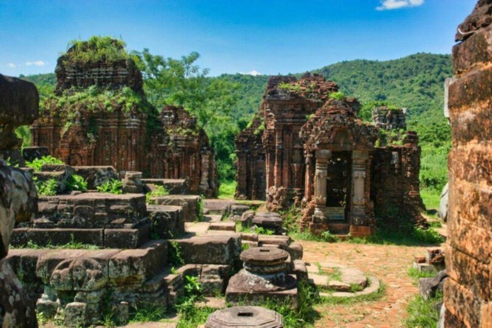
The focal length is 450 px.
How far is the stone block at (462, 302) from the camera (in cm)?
264.0
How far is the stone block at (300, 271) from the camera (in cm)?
730.1
